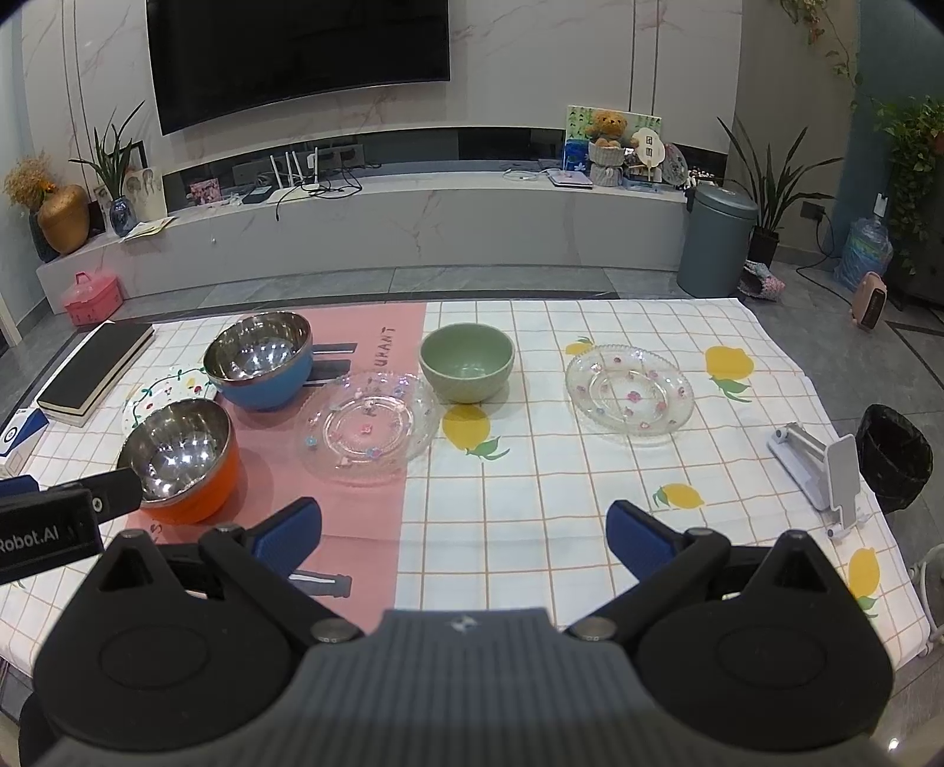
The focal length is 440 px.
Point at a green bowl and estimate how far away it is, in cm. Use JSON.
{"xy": [466, 360], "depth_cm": 50.1}
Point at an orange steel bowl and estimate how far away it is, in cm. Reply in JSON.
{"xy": [182, 451], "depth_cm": 37.3}
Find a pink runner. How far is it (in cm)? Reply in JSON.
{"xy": [359, 547], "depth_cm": 35.3}
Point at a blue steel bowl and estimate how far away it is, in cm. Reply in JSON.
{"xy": [243, 363], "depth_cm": 47.5}
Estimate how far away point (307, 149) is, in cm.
151.5
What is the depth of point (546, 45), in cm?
126.4
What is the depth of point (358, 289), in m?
1.539
